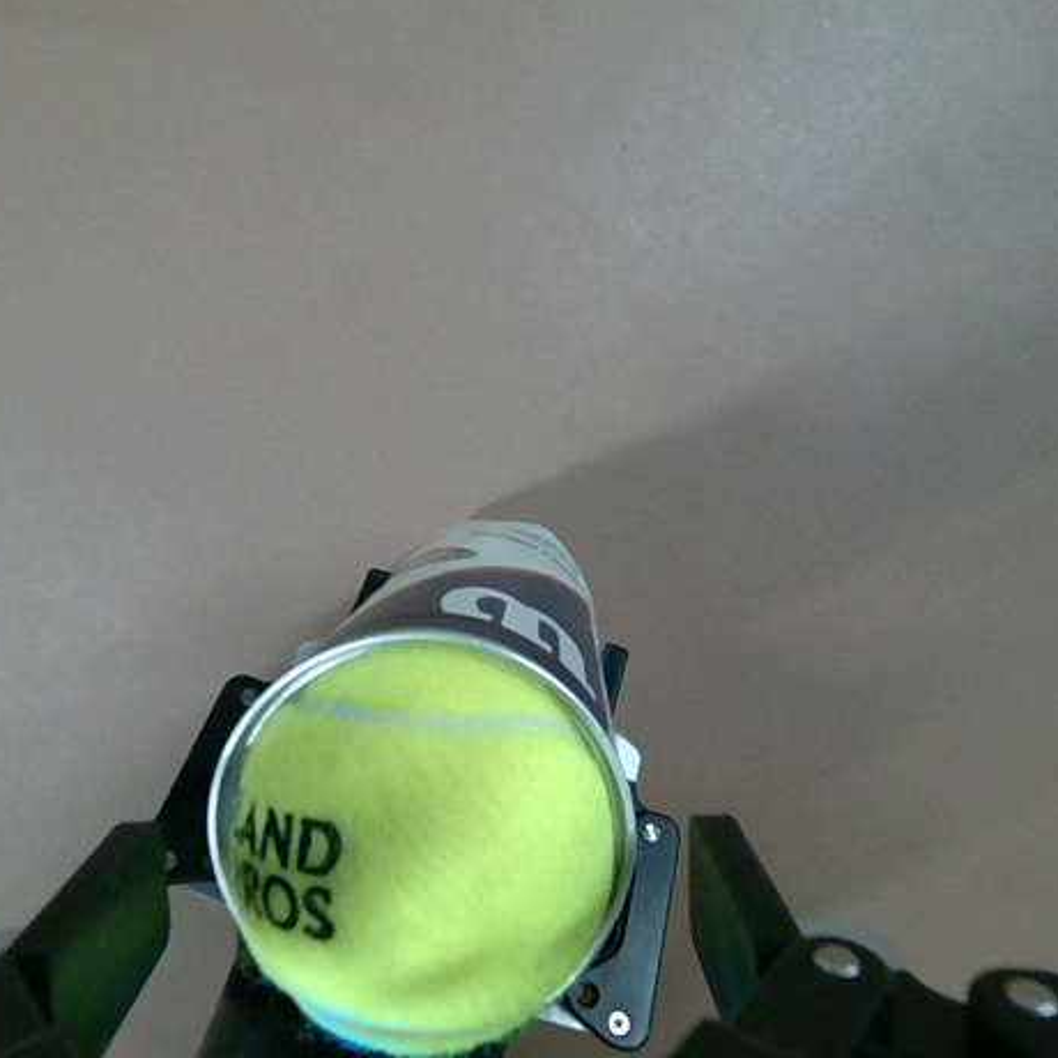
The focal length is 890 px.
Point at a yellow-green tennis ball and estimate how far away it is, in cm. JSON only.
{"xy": [419, 872], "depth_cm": 13.8}
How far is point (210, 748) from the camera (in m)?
0.24
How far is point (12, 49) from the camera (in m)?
0.34
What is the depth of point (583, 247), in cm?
34.4
